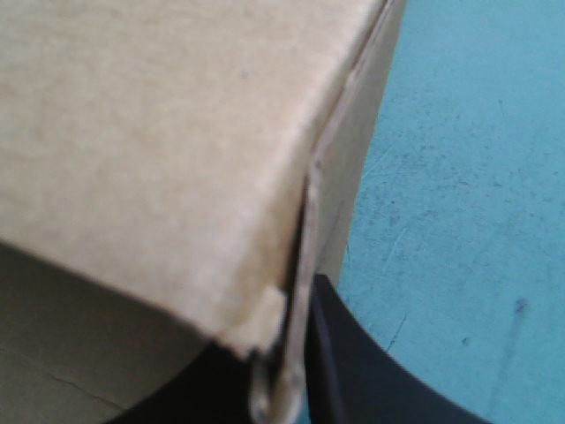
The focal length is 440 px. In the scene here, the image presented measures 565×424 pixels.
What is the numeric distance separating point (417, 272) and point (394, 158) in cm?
7.8

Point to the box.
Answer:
(160, 132)

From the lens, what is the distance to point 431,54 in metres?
0.336

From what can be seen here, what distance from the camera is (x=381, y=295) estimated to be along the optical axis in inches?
9.58

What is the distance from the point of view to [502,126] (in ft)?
0.988

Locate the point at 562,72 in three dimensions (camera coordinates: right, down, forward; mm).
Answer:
(208, -88, 325)

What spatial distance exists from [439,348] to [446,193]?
9.6 cm

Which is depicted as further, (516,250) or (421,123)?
(421,123)

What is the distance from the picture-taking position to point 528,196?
0.273 meters

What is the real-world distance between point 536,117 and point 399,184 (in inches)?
4.50

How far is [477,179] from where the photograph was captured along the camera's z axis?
0.280 meters

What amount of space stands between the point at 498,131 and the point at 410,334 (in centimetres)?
15.6

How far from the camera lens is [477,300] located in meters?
0.241

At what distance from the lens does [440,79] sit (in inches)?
12.71

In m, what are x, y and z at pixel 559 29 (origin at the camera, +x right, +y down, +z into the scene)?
(0.220, -0.128, 0.348)

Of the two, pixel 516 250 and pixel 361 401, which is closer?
pixel 361 401

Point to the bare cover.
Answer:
(203, 124)

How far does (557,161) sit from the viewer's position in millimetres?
286

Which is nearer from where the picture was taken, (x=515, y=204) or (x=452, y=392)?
(x=452, y=392)
